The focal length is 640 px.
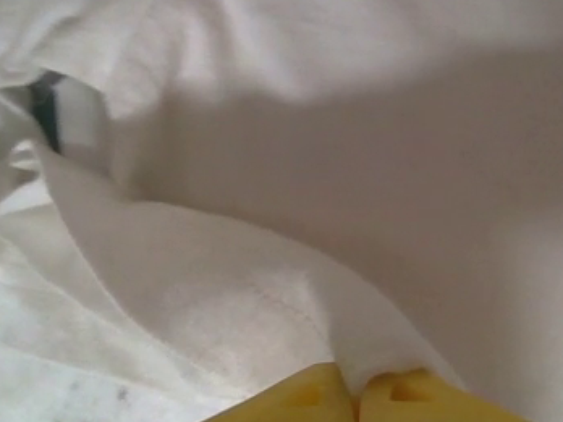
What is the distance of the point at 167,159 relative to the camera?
0.555ft

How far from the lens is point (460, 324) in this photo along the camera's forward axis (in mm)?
138

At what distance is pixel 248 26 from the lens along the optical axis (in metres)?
0.151

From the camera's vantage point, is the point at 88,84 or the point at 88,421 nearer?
the point at 88,84

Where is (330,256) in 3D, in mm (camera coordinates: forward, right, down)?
(149, 12, 10)

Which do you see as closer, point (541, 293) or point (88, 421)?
point (541, 293)

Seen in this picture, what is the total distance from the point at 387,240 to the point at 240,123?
46 millimetres

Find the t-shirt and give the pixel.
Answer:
(212, 286)

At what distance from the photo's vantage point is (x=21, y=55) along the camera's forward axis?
0.573 ft

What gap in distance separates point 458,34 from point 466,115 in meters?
0.017

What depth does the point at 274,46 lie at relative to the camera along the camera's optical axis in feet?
0.488

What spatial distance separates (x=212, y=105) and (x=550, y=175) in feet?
0.269

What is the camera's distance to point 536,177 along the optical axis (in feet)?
0.415

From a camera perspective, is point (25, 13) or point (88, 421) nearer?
point (25, 13)

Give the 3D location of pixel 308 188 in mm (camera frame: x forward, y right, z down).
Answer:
(151, 6, -5)

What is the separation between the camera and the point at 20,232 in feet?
0.610

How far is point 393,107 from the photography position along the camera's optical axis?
0.138 m
